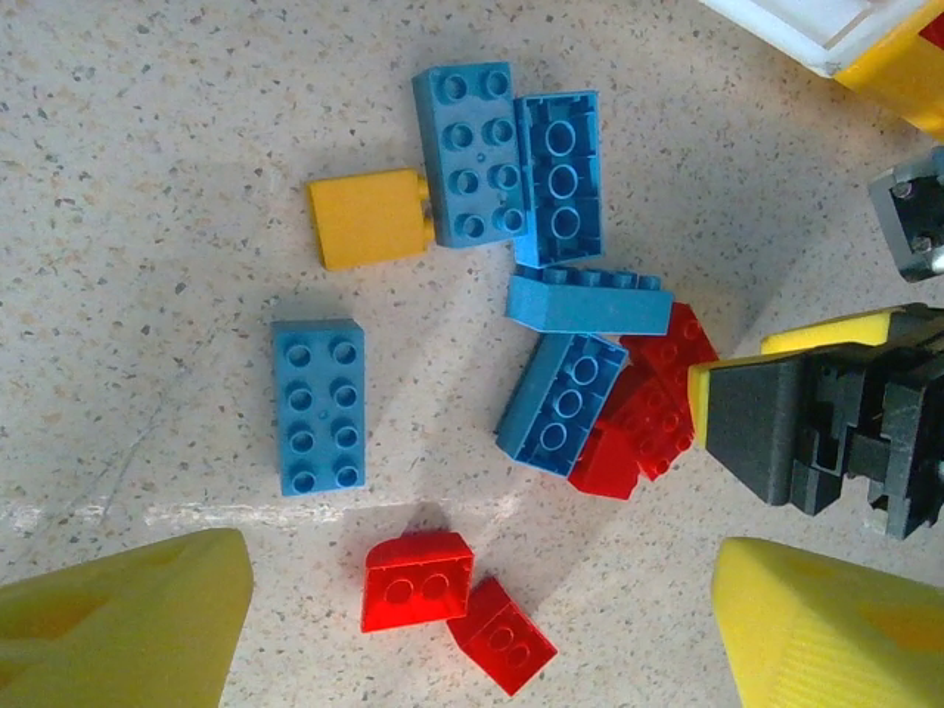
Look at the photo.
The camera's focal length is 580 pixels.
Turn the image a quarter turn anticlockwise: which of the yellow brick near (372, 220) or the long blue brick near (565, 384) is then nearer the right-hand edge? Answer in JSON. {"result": "the long blue brick"}
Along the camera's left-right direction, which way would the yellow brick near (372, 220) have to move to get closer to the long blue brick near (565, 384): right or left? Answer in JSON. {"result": "right"}
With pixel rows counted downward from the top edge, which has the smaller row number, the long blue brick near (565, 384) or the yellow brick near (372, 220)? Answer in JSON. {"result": "the yellow brick"}
